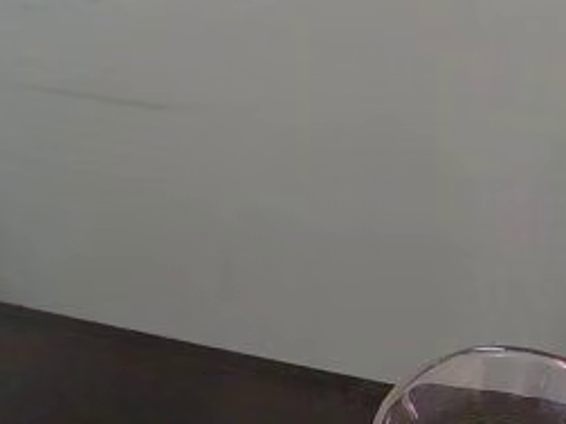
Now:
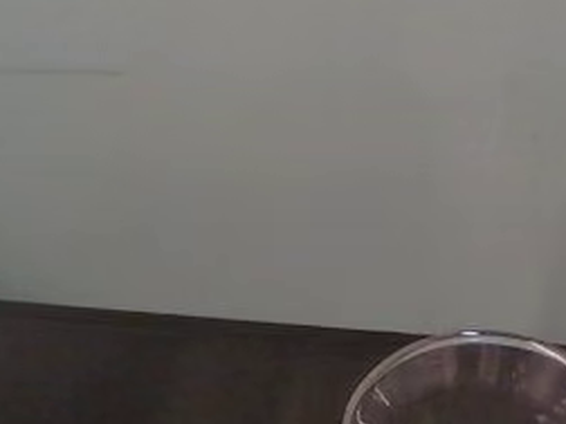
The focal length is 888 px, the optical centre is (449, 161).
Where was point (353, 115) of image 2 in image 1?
[387, 178]
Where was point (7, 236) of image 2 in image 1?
[24, 252]
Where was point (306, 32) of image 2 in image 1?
[355, 94]
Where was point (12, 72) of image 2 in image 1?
[62, 94]
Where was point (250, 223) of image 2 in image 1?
[267, 269]
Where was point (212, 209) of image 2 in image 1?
[232, 251]
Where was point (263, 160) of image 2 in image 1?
[292, 210]
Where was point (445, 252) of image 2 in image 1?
[454, 322]
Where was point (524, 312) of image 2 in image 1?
hidden
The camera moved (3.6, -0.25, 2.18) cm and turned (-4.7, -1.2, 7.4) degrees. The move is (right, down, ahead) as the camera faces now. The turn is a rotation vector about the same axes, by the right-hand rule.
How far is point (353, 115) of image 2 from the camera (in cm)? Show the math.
In image 1: (387, 178)
Lens distortion: small
With the camera's turn undone = (387, 178) rotated by (4.7, 1.2, -7.4) degrees = (404, 112)
Parallax in x = 404 - 353 = 51 px
Pixels from centre = 404 - 449 = -45 px
Depth = (focal length · move right - pixels from centre · move ahead) / parallax = (888 · 3.6 - (-45) · 2.18) / 51 = (3196.8 - (-98.1)) / 51 = 3294.9 / 51 = 64.6 cm
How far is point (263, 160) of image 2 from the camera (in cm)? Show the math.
In image 1: (292, 210)
Lens distortion: small
With the camera's turn undone = (292, 210) rotated by (4.7, 1.2, -7.4) degrees = (314, 156)
Parallax in x = 314 - 263 = 51 px
Pixels from centre = 314 - 449 = -135 px
Depth = (focal length · move right - pixels from centre · move ahead) / parallax = (888 · 3.6 - (-135) · 2.18) / 51 = (3196.8 - (-294.3)) / 51 = 3491.1 / 51 = 68.5 cm
